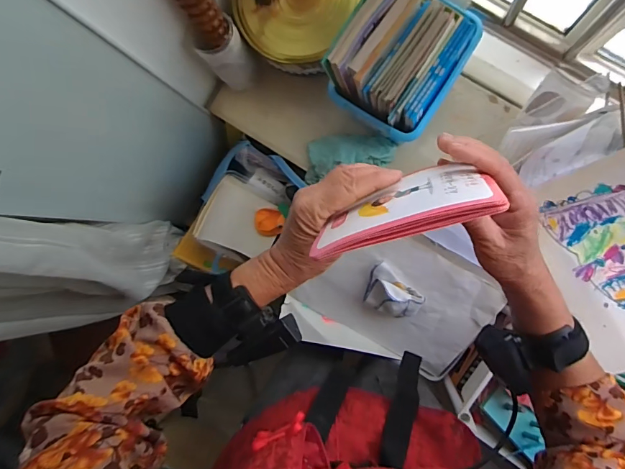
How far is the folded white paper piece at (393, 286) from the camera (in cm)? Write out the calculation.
Endpoints: (369, 272), (419, 309)
Real size ≈ 10.2 cm
Size in pixels = √((419 − 369)² + (309 − 272)²) = 62 px
Focal length ≈ 410 px
Depth = focal length × real size ÷ size in pixels = 410 × 10.2 ÷ 62 = 67.5 cm
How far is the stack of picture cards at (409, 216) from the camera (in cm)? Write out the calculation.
Endpoints: (311, 247), (505, 195)
Real size ≈ 16.2 cm
Size in pixels = √((505 − 311)² + (247 − 195)²) = 201 px
Depth = focal length × real size ÷ size in pixels = 410 × 16.2 ÷ 201 = 33.0 cm
